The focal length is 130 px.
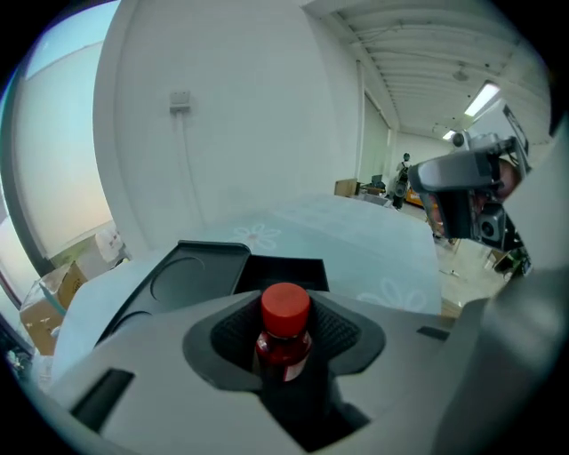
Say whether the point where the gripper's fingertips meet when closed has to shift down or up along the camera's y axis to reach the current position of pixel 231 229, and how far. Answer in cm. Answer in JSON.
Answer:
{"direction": "up", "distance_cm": 4.3}

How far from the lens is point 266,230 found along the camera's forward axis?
1.301ft

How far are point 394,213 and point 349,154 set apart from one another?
4.234 ft

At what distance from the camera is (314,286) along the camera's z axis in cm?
20.7

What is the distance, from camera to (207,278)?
0.511 ft

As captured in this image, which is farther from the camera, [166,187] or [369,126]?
[369,126]

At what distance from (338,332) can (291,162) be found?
3.145ft

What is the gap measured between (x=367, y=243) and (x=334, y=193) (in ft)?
4.067

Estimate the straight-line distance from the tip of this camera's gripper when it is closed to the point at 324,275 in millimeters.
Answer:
76

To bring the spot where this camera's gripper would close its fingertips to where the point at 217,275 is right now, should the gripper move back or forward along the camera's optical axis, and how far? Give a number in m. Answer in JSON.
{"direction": "forward", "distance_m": 0.052}

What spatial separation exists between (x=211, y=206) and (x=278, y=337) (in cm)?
67.1

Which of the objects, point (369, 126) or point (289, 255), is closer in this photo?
point (289, 255)

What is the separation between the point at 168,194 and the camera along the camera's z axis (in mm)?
461

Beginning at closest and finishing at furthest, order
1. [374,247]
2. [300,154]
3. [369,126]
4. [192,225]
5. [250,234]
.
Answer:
[374,247]
[250,234]
[192,225]
[300,154]
[369,126]

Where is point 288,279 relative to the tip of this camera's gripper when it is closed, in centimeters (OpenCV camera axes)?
(-0.2, 3.6, 10.6)

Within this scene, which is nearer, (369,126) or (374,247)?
(374,247)

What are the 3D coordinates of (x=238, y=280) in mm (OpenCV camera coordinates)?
(-58, 68, 158)

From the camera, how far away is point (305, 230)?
391 mm

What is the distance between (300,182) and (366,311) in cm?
102.2

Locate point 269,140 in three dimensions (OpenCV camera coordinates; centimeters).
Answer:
(-8.9, -50.5, 70.8)

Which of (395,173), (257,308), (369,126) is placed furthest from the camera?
(395,173)

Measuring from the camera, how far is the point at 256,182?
29.59 inches

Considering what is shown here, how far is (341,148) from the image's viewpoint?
4.173ft

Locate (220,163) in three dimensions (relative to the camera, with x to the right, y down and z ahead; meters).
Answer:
(-0.312, -0.306, 0.574)

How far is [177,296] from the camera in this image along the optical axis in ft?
0.415

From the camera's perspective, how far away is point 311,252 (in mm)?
302

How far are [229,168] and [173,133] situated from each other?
0.991 ft
